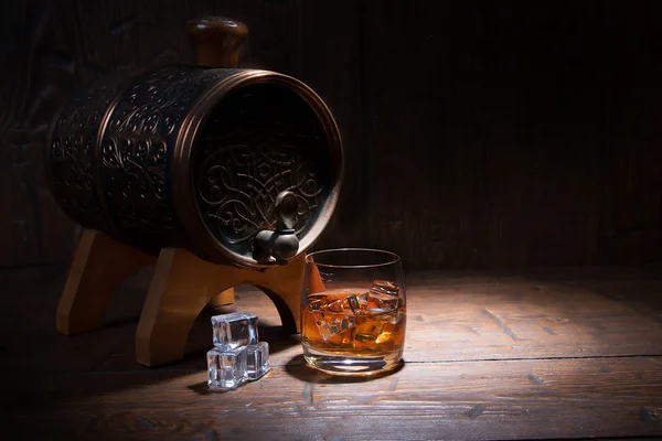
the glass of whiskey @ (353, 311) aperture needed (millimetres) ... 79
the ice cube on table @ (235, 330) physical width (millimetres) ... 26
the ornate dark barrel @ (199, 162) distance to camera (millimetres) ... 880
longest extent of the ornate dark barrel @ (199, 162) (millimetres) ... 234
